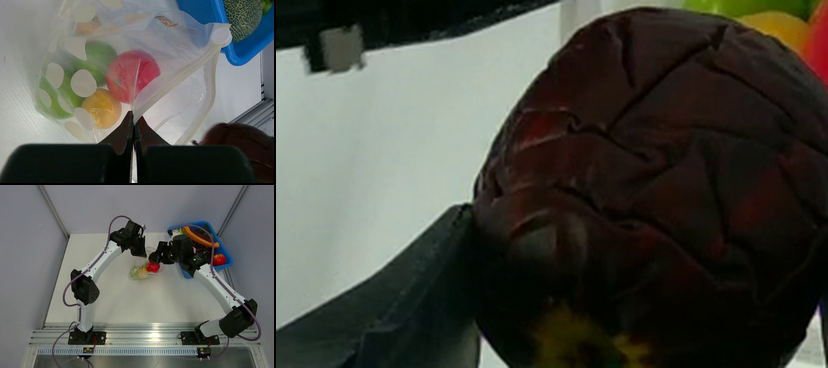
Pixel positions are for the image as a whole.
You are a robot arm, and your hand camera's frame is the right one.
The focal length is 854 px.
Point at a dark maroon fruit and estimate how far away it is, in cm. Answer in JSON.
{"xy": [661, 216], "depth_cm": 11.8}
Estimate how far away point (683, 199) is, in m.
0.119
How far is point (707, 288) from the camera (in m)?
0.117
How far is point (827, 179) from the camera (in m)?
0.129
